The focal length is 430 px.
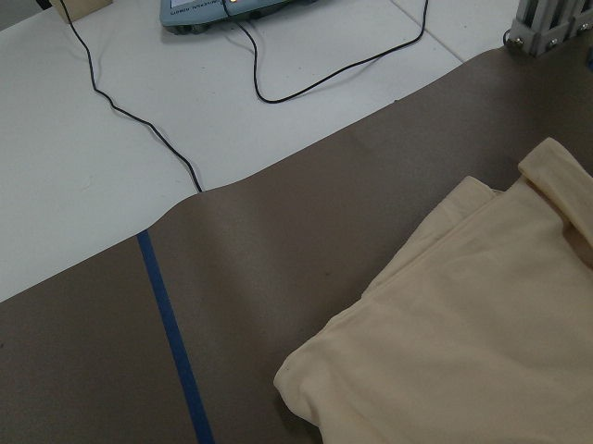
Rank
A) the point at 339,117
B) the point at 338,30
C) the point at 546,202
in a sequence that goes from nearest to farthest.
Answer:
the point at 546,202 < the point at 339,117 < the point at 338,30

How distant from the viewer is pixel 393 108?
14.97 inches

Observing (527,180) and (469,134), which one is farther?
(469,134)

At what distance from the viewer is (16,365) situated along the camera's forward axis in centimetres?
33.0

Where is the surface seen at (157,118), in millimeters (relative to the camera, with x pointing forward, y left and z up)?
(598, 194, 147)

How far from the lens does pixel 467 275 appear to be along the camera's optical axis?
28.6 centimetres

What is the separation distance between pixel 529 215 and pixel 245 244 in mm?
207

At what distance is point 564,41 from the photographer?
0.371 m

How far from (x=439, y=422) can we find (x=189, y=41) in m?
0.634

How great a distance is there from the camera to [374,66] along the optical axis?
22.16 inches

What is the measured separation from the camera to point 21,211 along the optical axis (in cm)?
56.0

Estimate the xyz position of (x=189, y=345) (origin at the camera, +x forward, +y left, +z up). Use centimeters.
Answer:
(30.9, 7.7, -8.7)

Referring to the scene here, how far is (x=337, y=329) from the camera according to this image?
0.282 metres

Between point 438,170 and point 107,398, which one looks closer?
point 107,398

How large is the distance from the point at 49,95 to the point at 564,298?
733mm

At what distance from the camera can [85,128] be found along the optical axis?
61.9cm

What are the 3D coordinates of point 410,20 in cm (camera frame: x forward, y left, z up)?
(59.2, -15.5, 28.1)

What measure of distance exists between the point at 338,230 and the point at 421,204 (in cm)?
6.6

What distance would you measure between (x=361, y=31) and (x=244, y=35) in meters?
0.178

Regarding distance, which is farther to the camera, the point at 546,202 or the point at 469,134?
the point at 469,134

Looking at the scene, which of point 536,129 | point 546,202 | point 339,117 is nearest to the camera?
point 546,202

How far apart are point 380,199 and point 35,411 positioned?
29.8 cm

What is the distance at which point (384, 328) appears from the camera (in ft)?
0.916
